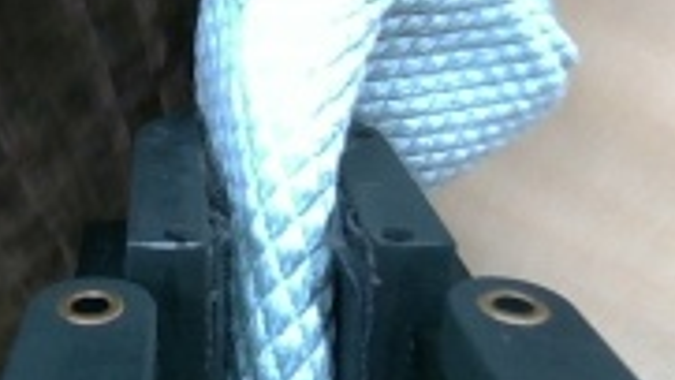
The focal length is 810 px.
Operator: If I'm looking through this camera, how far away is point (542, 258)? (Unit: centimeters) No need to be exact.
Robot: 18 centimeters
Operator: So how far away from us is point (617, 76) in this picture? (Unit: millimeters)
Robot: 207 millimeters
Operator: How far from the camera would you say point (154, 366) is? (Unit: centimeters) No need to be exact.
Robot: 6 centimeters
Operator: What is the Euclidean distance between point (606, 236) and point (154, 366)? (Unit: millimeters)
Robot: 138 millimeters
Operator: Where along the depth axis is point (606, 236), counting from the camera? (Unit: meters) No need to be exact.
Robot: 0.18 meters
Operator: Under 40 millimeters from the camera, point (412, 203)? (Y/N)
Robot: N
